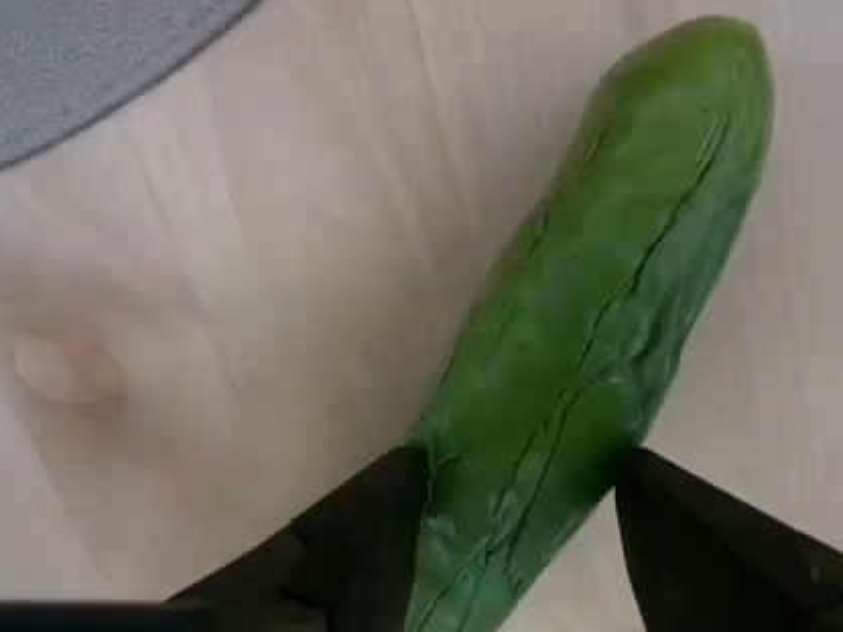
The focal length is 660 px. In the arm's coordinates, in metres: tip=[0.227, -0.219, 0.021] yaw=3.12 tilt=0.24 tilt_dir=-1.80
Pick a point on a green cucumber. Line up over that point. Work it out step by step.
Green cucumber: pixel (586, 344)
Spot straight below the gripper: (519, 484)
Gap right in the picture ≈ 0.007 m
Gap up in the picture ≈ 0.024 m
Picture right, in the arm's axes = (cos(yaw), sin(yaw)) = (cos(3.12), sin(3.12)) = (-1.000, 0.022)
Picture up, in the arm's axes = (-sin(yaw), cos(yaw)) = (-0.022, -1.000)
Move = gap right × picture right + gap up × picture up = 0.007 × (-1.000, 0.022) + 0.024 × (-0.022, -1.000) = (-0.008, -0.024) m
Target = tip + move = (0.227, -0.219) + (-0.008, -0.024) = (0.219, -0.243) m
Length of the move = √((-0.008)² + (-0.024)²) = 0.025 m
Lined up before the move (within 0.02 m)? 0.025 ≥ 0.02, so no
